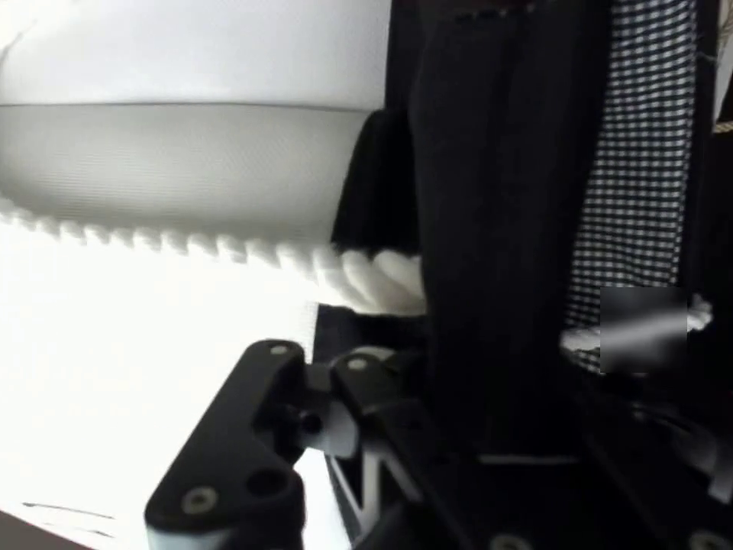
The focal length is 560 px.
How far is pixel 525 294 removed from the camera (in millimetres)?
127

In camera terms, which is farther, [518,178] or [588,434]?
[518,178]

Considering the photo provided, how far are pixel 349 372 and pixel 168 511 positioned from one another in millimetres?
47

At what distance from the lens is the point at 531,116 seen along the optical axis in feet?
0.418

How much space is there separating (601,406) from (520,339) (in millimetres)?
27

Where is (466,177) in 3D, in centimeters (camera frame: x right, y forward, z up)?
(2.3, 13.1, 2.3)

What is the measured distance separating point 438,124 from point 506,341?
0.053 metres

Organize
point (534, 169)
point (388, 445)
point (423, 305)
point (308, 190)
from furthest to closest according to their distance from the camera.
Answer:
point (308, 190), point (423, 305), point (534, 169), point (388, 445)

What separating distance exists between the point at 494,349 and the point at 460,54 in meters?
0.068

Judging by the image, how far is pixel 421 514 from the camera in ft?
0.277

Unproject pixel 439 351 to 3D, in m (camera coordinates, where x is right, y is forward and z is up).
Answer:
(0.018, 0.136, -0.018)

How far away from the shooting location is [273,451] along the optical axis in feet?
0.313

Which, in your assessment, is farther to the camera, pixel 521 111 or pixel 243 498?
pixel 521 111

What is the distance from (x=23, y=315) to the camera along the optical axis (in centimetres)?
25.6

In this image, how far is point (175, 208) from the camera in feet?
0.738

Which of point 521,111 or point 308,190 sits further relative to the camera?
point 308,190

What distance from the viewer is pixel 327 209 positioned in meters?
0.211

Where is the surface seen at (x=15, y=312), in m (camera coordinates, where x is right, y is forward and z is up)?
(-0.160, 0.256, -0.017)

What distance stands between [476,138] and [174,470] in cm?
9.4

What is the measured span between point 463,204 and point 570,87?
3.5 cm

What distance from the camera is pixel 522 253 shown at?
0.127m

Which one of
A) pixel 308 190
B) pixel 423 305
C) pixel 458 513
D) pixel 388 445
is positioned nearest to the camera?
pixel 458 513

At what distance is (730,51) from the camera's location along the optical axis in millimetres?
670
